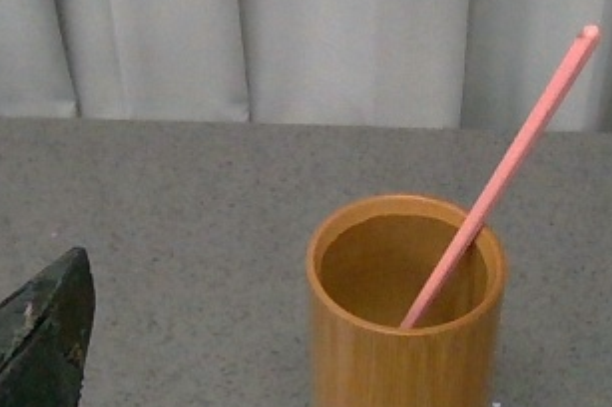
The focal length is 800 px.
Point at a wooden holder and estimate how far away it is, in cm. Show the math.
Pixel: (401, 396)
Edge pixels: (311, 362), (491, 362)
Span in pixels = 491 - 311 = 180 px
Real span ~ 7.1 cm
Distance = focal length * real span / span in pixels = 800 * 7.1 / 180 = 31.6 cm
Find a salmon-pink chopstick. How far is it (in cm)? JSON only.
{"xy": [587, 40], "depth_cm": 30.8}
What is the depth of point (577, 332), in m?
0.448
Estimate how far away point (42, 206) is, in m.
0.542
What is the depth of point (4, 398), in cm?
7.7
